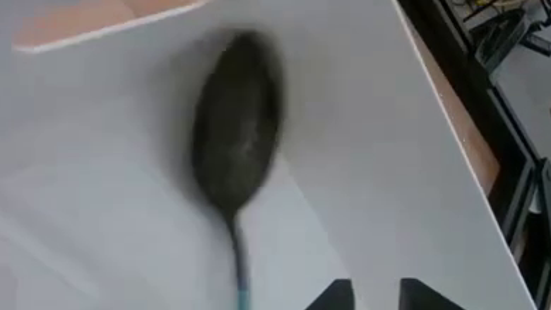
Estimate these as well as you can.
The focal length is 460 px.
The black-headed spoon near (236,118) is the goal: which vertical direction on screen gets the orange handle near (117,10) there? down
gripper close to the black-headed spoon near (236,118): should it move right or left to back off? right
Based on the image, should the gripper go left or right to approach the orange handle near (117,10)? left
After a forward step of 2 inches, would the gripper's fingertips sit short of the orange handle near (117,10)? yes
